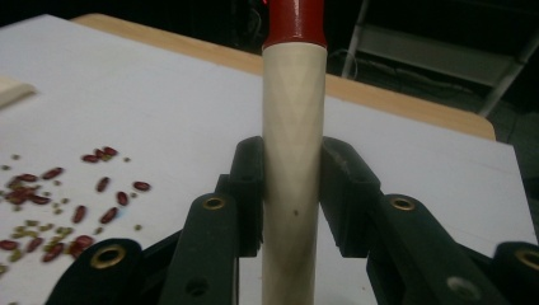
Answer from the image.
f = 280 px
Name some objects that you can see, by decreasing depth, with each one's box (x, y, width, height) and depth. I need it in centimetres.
1. red bean: [42, 168, 22, 12], 25.5 cm
2. red bean: [133, 182, 18, 10], 25.1 cm
3. red bean: [17, 174, 21, 8], 24.9 cm
4. red bean: [95, 177, 14, 15], 24.9 cm
5. red bean: [117, 192, 11, 14], 23.8 cm
6. red bean: [5, 188, 23, 17], 23.4 cm
7. red bean: [29, 194, 22, 11], 23.3 cm
8. red bean: [100, 207, 18, 17], 22.7 cm
9. red bean: [72, 206, 14, 18], 22.7 cm
10. red bean: [74, 235, 20, 14], 20.8 cm
11. red bean: [27, 238, 16, 15], 20.5 cm
12. red bean: [42, 243, 23, 19], 20.4 cm
13. red bean: [69, 243, 15, 16], 20.4 cm
14. beige plastic object: [262, 42, 65, 263], 11.1 cm

